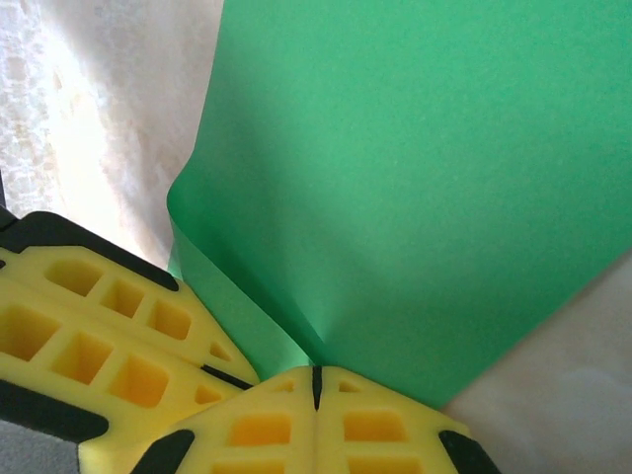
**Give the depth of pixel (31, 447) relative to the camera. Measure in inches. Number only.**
2.5

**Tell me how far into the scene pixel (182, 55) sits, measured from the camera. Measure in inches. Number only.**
4.4

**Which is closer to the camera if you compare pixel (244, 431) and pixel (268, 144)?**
pixel (244, 431)

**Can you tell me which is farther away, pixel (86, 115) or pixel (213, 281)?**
pixel (86, 115)

